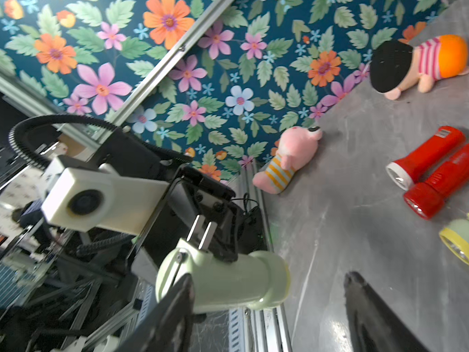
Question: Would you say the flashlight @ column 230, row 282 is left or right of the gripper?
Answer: My answer: left.

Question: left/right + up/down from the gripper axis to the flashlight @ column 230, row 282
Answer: You'd move 0.024 metres to the left and 0.059 metres down.

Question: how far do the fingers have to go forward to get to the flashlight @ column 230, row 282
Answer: 0.044 metres ahead.

